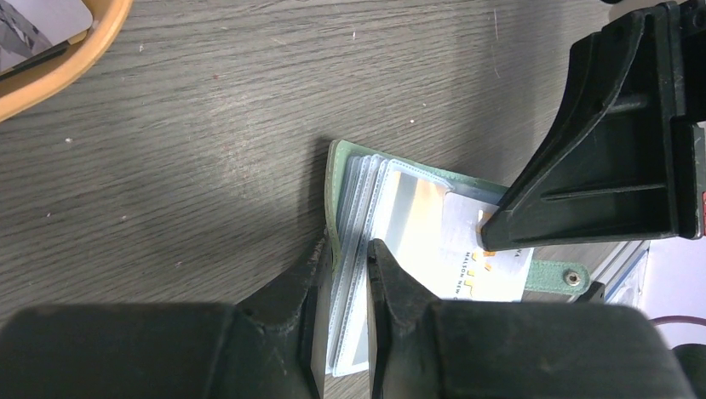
farther from camera (the spot at pixel (605, 287) vs the spot at pixel (205, 213)) = the spot at pixel (605, 287)
the spot at pixel (106, 235) camera range = 10.9 centimetres
measured distance the spot at pixel (588, 88) to the spot at pixel (174, 156) = 18.4 centimetres
the spot at pixel (605, 287) / the spot at pixel (106, 235) distance = 49.3 centimetres
depth of the spot at pixel (91, 81) = 10.0 centimetres
distance from camera to the spot at pixel (174, 156) = 11.7 centimetres
